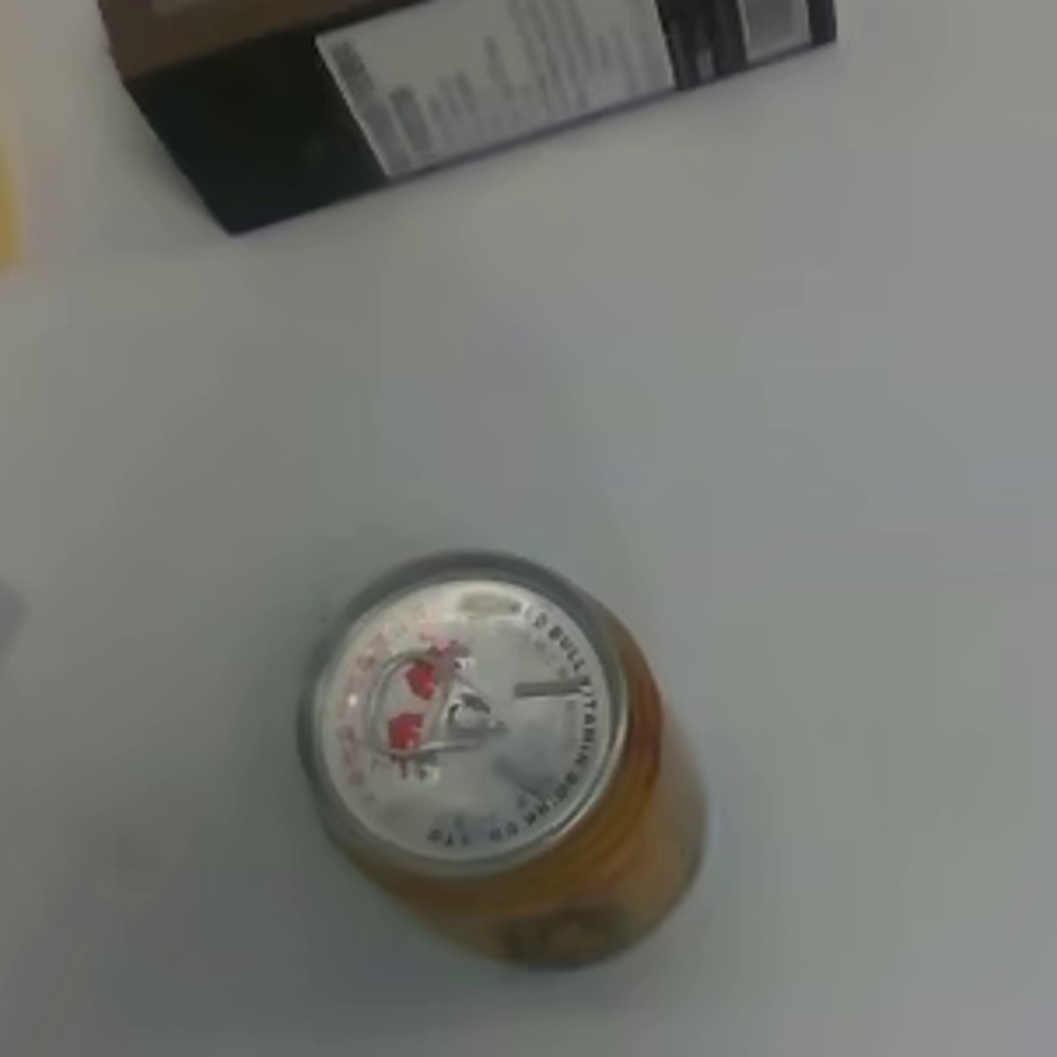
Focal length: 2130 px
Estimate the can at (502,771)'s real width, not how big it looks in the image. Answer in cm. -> 6.1 cm
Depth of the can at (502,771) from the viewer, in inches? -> 14.6 in
